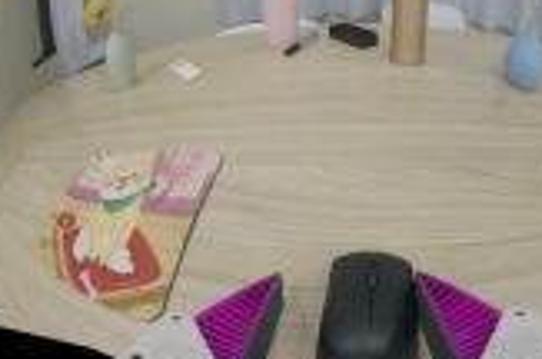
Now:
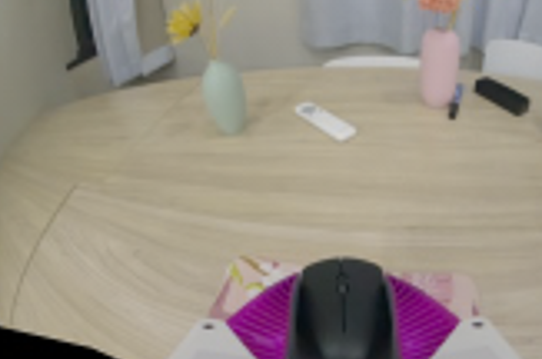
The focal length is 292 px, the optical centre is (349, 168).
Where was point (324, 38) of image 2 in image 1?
[234, 16]
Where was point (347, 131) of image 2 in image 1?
[195, 73]
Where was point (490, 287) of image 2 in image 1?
[234, 161]
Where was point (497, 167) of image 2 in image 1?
[303, 83]
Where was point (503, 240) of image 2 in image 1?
[269, 130]
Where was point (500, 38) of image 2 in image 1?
hidden
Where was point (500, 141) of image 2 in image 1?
[324, 66]
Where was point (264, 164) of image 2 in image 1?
[133, 102]
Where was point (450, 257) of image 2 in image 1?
[214, 141]
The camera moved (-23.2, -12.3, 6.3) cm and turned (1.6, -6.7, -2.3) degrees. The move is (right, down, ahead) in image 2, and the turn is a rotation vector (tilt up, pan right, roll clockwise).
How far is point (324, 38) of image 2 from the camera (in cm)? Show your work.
Match in image 1: (234, 16)
Lens distortion: too large to triangulate
Depth ≈ 101.2 cm
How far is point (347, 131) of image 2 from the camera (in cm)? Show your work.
Match in image 1: (195, 73)
Lens distortion: too large to triangulate
Depth ≈ 46.5 cm
